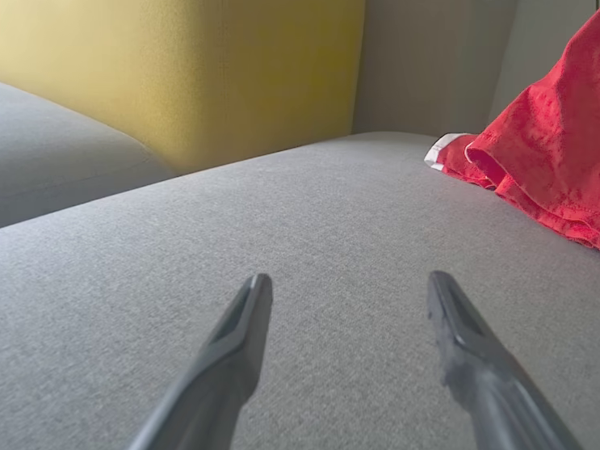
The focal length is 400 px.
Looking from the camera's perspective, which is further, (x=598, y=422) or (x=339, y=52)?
(x=339, y=52)

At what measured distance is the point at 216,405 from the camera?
0.232 ft

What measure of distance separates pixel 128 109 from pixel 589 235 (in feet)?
2.02

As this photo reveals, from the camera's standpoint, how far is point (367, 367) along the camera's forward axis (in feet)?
0.52

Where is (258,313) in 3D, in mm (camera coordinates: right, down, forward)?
(-9, 20, 91)

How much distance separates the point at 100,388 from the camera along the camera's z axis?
0.15 meters

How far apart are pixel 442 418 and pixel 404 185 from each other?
0.779ft

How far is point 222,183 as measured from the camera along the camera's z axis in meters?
0.33

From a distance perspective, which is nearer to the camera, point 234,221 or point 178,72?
point 234,221

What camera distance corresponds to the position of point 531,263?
0.24 meters

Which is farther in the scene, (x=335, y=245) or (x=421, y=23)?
(x=421, y=23)

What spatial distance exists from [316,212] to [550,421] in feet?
0.77

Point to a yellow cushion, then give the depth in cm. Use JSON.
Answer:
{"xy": [153, 48], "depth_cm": 54.4}

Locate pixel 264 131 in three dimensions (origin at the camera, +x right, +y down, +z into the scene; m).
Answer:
(-0.048, -0.130, 0.556)

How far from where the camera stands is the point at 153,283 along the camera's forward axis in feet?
0.67

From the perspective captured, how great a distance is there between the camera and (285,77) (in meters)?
0.54

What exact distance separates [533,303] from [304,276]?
0.13 meters

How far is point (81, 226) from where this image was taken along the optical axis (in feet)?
0.87
